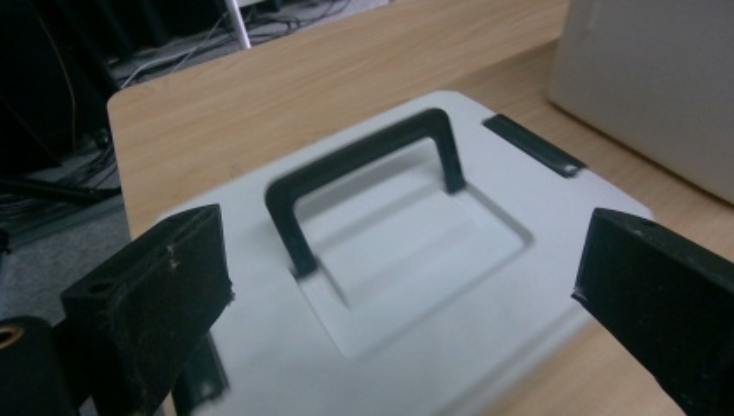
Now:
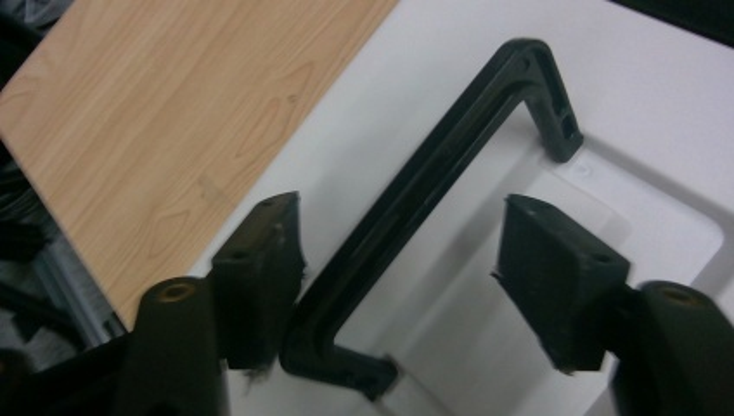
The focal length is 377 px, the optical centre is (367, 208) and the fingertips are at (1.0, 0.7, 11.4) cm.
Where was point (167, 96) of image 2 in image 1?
[235, 120]
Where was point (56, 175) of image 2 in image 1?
[133, 138]
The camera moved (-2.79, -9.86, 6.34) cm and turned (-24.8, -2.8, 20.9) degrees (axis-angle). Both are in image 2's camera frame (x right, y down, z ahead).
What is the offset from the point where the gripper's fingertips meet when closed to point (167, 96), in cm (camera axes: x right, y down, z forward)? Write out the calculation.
Same point in image 1: (235, 120)
Lens distortion: small
Corrected for the turn = (235, 120) rotated by (24.8, 2.8, -20.9) degrees = (173, -11)
Disparity in y = -11 - 96 = -107 px
Pixels from centre = -11 - 208 = -219 px
Depth = (focal length * move down - pixels from centre * move ahead) / disparity = (377 * (-9.86) - (-219) * 6.34) / (-107) = (-3717.22 - (-1388.46)) / (-107) = -2328.76 / (-107) = 21.8 cm
Right of the camera = (x - centre x) * depth / focal length = (167 - 367) * 21.8 / 377 = -11.6 cm
Down from the camera = (y - centre y) * depth / focal length = (96 - 208) * 21.8 / 377 = -6.5 cm
From the fingertips = (right, down, depth) - fingertips = (-11.6, -6.5, 21.8) - (1.0, 0.7, 11.4) = (-12.6, -7.2, 10.4) cm
Between the fingers? no
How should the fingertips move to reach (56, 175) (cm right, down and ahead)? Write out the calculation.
Same point in image 1: (133, 138)
Lens distortion: small
Corrected for the turn = (133, 138) rotated by (24.8, 2.8, -20.9) degrees = (87, 56)
Disparity in y = 56 - 175 = -119 px
Pixels from centre = 56 - 208 = -152 px
Depth = (focal length * move down - pixels from centre * move ahead) / disparity = (377 * (-9.86) - (-152) * 6.34) / (-119) = (-3717.22 - (-963.68)) / (-119) = -2753.54 / (-119) = 23.1 cm
Right of the camera: about -19.3 cm
Down from the camera: about -2.0 cm
From the fingertips = (right, down, depth) - fingertips = (-19.3, -2.0, 23.1) - (1.0, 0.7, 11.4) = (-20.3, -2.7, 11.7) cm
Between the fingers? no
